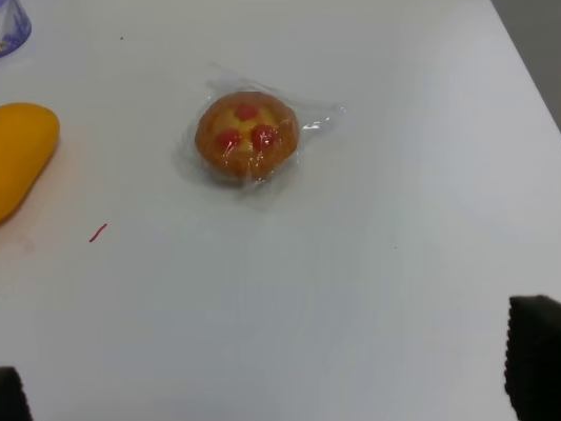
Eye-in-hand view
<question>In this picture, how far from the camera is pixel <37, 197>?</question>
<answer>460 mm</answer>
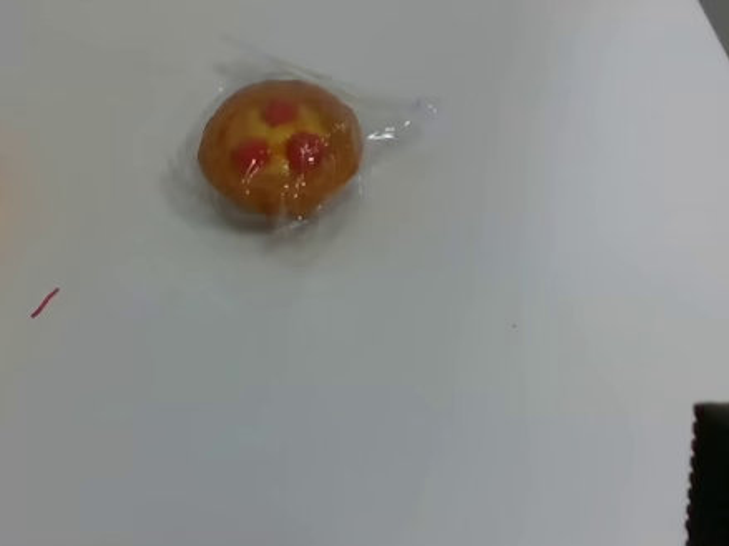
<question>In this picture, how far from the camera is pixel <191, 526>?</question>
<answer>363 mm</answer>
